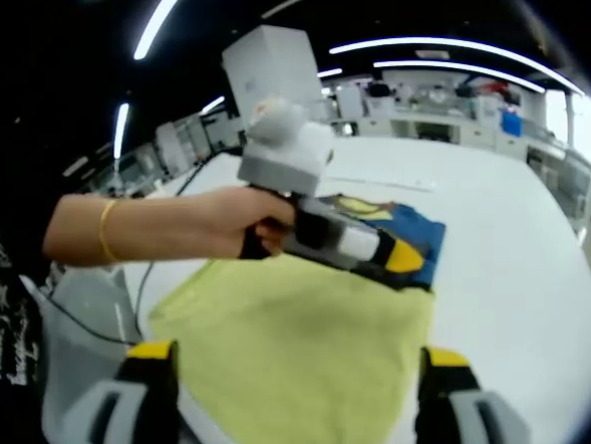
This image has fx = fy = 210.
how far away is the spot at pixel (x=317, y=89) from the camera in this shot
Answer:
2899mm
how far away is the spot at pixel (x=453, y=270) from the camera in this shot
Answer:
215mm
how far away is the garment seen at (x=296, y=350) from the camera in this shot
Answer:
185mm
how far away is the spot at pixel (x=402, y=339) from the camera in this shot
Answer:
164mm
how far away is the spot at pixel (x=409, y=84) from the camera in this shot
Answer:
4309mm
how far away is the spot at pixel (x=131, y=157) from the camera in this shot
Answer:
4192mm
